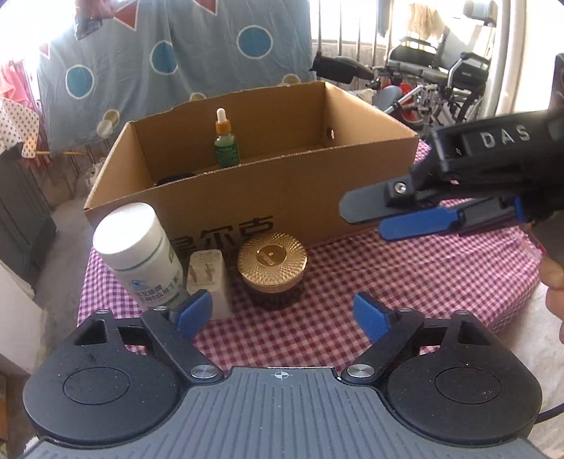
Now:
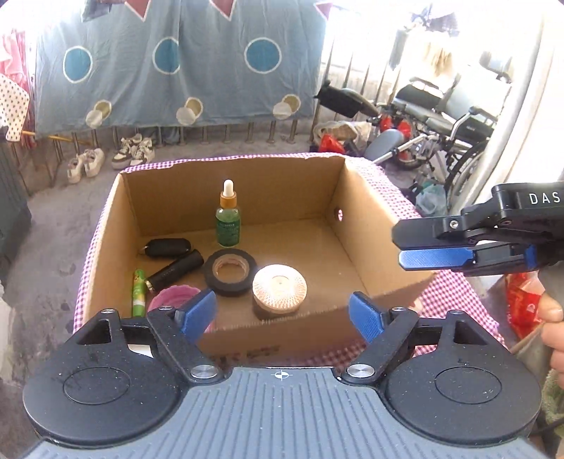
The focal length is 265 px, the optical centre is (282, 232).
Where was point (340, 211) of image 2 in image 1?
[332, 131]
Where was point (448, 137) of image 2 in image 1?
[446, 85]
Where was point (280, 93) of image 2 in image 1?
[278, 73]
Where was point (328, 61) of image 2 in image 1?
[318, 38]
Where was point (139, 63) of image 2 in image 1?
[138, 69]
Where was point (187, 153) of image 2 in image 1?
hidden
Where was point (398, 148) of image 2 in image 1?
[399, 101]
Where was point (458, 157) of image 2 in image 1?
[460, 105]
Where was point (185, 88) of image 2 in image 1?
[186, 85]
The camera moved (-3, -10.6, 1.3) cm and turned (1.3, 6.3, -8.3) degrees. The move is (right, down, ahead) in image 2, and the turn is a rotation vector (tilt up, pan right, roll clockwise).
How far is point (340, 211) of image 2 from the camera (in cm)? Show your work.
Match in image 1: (332, 131)
Lens distortion: too large to triangulate
Estimated depth ≈ 37.4 cm
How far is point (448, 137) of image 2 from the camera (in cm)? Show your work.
Match in image 1: (446, 85)
Lens distortion: too large to triangulate
Estimated depth ≈ 97.7 cm
